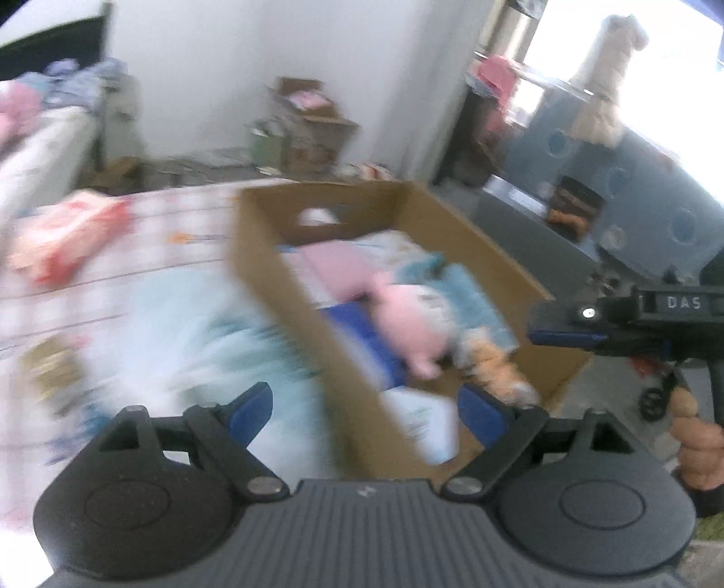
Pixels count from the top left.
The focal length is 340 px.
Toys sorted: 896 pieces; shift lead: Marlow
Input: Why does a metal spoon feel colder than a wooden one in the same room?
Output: Metal conducts heat away from your hand faster than wood does.
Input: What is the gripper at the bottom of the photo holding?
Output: Nothing
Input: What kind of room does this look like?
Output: A cluttered bedroom
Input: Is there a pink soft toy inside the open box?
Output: Yes, there is.
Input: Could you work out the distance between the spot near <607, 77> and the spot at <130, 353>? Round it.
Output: Approx. 75 inches
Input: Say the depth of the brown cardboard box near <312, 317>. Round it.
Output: Approx. 10 inches
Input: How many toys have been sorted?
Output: 896 pieces have been sorted.
